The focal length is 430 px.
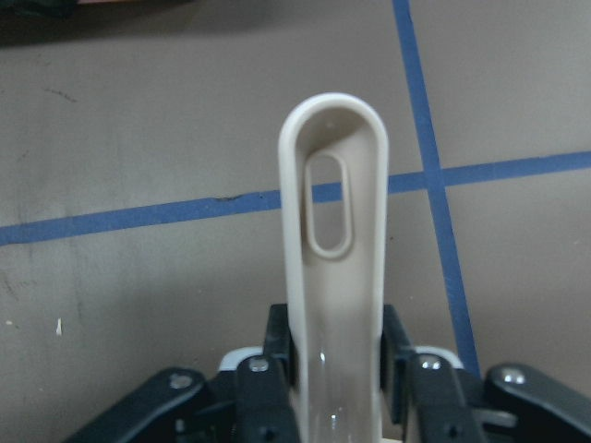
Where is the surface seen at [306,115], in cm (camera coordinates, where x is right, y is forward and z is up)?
(0.1, 12.5, 3.0)

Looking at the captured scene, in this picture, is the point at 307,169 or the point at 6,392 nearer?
the point at 307,169

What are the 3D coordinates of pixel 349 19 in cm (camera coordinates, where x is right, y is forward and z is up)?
(2.6, 24.1, 11.2)

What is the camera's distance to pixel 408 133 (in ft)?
0.774

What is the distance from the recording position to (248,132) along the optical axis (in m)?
0.229

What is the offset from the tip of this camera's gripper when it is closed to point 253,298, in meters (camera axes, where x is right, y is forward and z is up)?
(-0.036, 0.059, -0.001)

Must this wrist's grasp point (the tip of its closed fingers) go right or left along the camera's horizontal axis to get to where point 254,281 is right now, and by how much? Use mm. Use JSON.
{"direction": "left", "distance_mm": 36}

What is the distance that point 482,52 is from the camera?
0.806ft

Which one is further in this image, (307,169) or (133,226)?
(133,226)

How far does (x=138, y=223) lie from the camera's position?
0.715 feet

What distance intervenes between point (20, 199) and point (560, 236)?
0.283m

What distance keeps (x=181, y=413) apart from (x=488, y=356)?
17.9 cm

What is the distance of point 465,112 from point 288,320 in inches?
6.55

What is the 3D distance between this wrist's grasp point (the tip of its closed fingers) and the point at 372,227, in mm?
44

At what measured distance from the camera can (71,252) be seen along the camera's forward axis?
21.4cm

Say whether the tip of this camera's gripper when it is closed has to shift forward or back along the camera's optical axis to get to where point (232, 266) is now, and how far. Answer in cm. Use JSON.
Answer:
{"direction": "forward", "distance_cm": 6.0}

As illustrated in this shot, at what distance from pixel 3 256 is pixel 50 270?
0.078 ft

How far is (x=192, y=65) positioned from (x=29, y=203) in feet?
0.357

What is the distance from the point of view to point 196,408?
0.101m

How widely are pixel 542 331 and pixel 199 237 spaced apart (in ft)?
0.613

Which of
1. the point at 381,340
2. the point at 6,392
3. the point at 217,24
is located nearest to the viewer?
the point at 381,340

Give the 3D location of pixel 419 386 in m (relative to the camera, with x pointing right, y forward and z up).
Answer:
(0.027, 0.099, -0.038)

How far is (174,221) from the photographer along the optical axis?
220 mm

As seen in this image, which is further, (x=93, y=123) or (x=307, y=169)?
(x=93, y=123)

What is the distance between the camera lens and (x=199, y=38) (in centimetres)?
23.3

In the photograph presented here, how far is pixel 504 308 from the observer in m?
0.228

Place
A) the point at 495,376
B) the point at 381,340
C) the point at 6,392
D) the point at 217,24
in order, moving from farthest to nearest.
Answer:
the point at 217,24 → the point at 6,392 → the point at 381,340 → the point at 495,376
